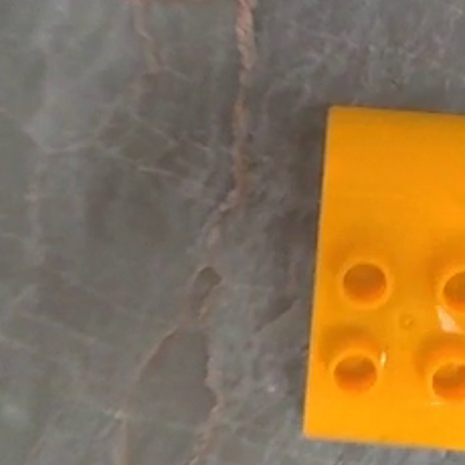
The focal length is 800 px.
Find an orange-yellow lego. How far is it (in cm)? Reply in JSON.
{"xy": [407, 277], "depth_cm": 13.0}
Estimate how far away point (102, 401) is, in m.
0.16
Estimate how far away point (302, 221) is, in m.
0.15
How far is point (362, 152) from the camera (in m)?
0.13
